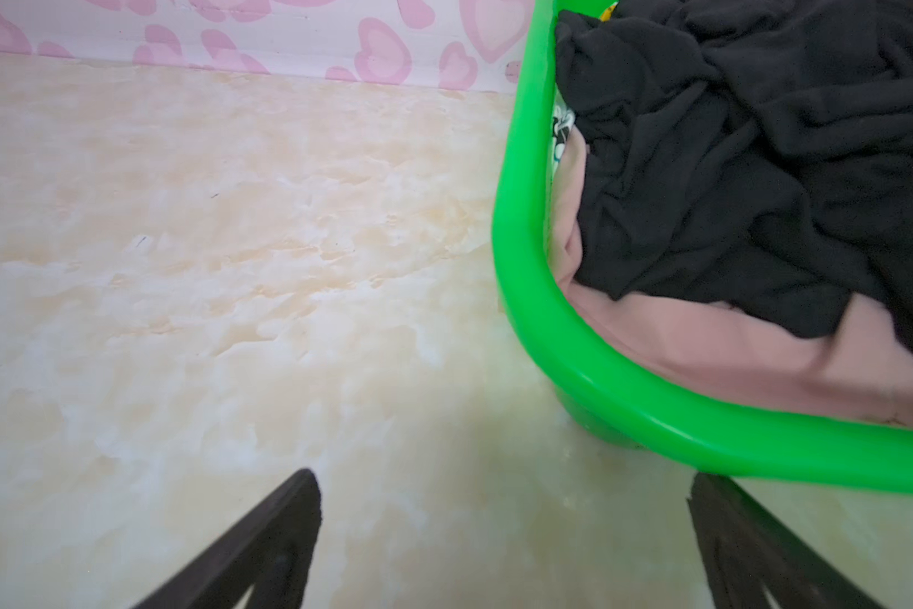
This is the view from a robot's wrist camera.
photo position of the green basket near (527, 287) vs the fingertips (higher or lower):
Higher.
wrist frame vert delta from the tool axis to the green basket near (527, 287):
Up by 3.9 cm.
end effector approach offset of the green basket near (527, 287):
2.7 cm.
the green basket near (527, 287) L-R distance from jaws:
Right by 0.8 cm.
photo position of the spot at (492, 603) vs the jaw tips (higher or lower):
Lower.
